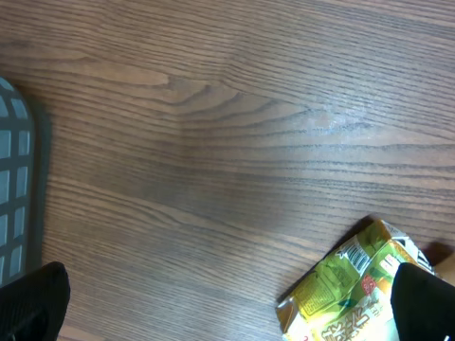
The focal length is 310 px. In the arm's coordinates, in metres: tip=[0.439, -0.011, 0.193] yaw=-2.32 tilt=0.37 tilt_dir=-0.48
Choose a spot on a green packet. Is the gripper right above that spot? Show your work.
Green packet: at (336, 308)
Spot straight below the gripper: (245, 185)
Gap right in the picture ≈ 0.079 m
Gap up in the picture ≈ -0.097 m
Picture right, in the arm's axes = (cos(yaw), sin(yaw)) = (cos(-2.32), sin(-2.32)) = (-0.681, -0.732)
Picture up, in the arm's axes = (-sin(yaw), cos(yaw)) = (0.732, -0.681)
Move = gap right × picture right + gap up × picture up = 0.079 × (-0.681, -0.732) + (-0.097) × (0.732, -0.681) = (-0.125, 0.008) m
New position = tip + move = (0.439, -0.011) + (-0.125, 0.008) = (0.314, -0.003) m
Length of the move = √((-0.125)² + 0.008²) = 0.125 m
Lined up (within 0.02 m)? 0.125 ≥ 0.02, so no
